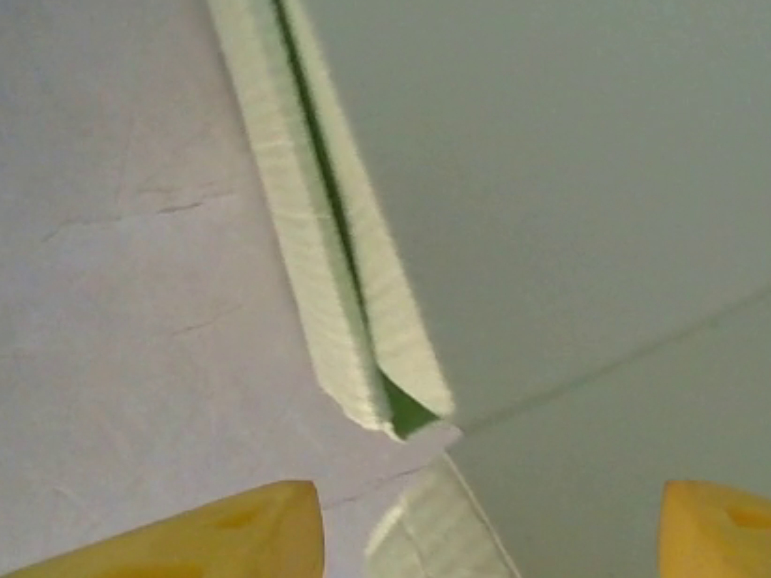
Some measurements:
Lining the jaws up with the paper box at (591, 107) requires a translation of 0.02 m to the right and 0.03 m up.
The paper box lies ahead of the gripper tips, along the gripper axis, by 0.07 m.
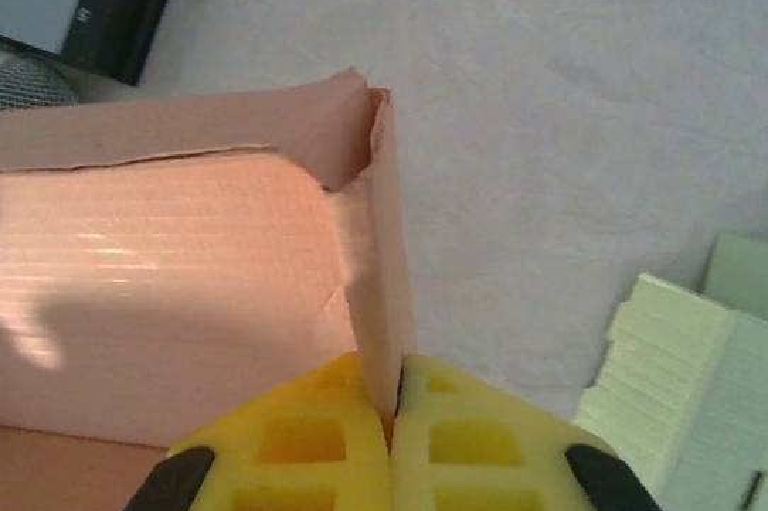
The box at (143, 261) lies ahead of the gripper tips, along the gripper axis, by 0.04 m.
